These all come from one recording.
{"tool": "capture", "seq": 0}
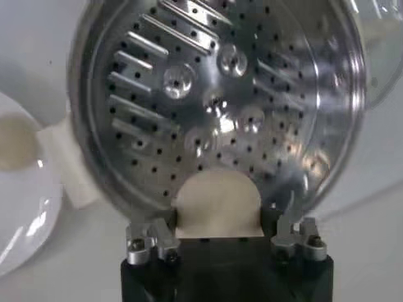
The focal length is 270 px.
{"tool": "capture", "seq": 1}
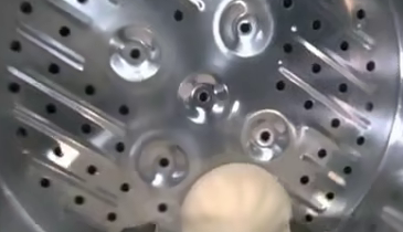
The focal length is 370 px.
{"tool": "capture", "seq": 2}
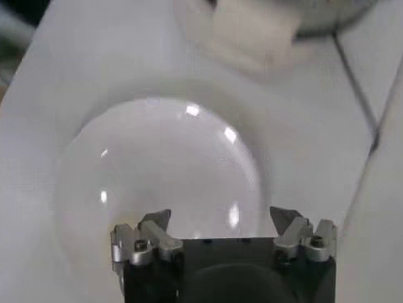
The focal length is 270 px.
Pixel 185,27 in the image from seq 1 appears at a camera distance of 23.1 centimetres.
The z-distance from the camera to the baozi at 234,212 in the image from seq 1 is 23.9 centimetres.
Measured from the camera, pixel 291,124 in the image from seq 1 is 24.2 centimetres away.
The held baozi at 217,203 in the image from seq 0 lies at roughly 22.9 centimetres from the camera.
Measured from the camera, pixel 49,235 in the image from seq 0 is 45.2 centimetres away.
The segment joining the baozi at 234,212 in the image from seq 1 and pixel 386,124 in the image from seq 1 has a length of 12.0 centimetres.
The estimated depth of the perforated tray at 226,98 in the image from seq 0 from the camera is 32.0 centimetres.
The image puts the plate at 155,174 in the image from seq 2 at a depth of 43.2 centimetres.
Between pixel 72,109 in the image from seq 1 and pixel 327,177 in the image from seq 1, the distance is 17.5 centimetres.
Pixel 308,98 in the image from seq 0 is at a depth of 33.5 centimetres.
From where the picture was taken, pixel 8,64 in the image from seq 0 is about 39.8 centimetres away.
